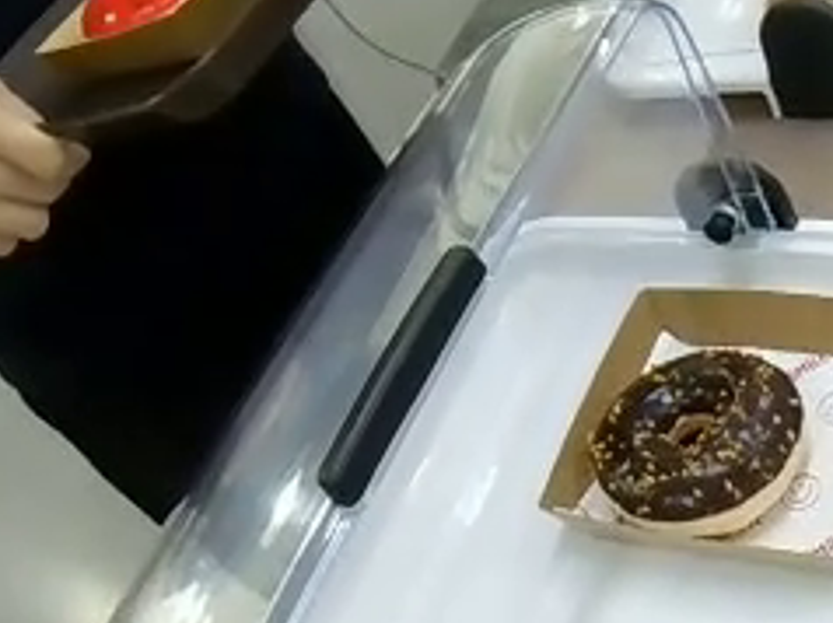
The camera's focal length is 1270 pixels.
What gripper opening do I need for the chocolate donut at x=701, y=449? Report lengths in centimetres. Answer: I'd put it at 9.5 centimetres.
